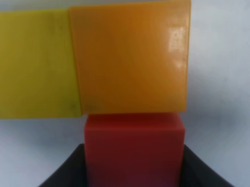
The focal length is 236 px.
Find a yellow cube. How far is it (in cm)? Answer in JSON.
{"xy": [37, 64], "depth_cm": 9.0}
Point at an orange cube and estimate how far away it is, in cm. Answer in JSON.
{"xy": [129, 58], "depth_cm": 8.5}
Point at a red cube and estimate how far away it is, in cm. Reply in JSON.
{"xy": [134, 148], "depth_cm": 9.9}
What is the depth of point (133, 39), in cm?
8.3
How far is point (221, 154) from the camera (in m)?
0.148
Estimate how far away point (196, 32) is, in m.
0.120
